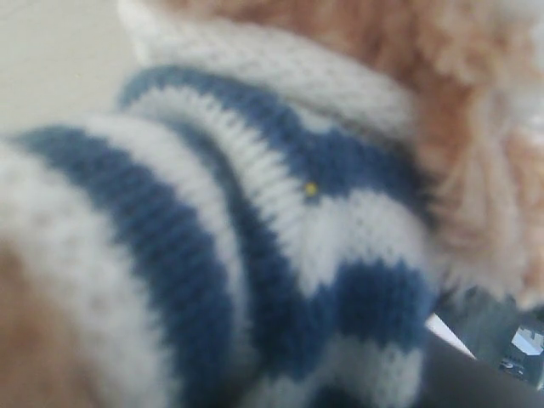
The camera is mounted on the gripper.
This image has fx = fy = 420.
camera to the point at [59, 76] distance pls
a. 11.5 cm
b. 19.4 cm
b.
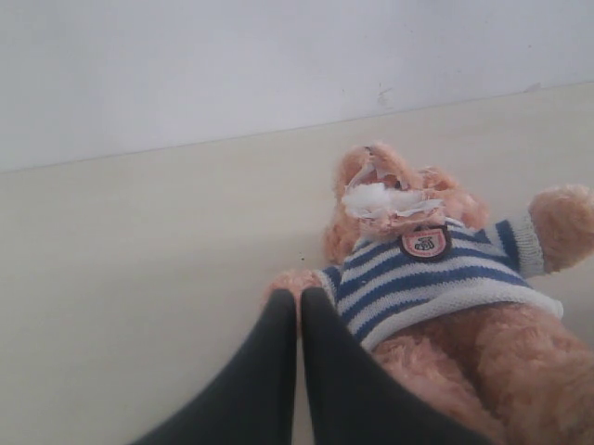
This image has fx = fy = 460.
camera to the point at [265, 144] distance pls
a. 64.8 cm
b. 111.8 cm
a.
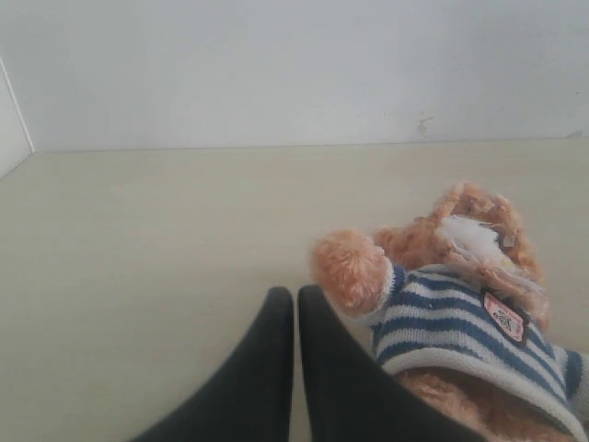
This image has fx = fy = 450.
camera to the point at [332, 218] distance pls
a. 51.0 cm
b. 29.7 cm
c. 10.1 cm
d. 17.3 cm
a.
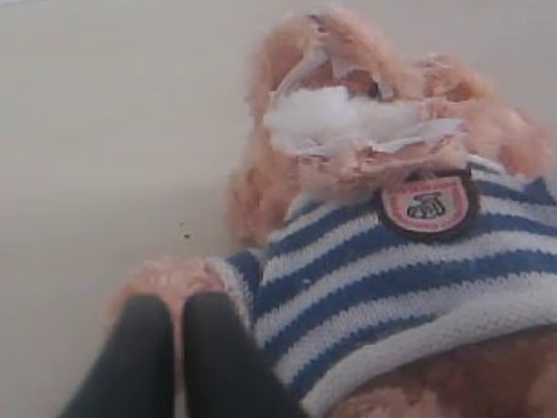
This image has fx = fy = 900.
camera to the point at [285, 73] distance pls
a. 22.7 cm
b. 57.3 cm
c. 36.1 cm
c.
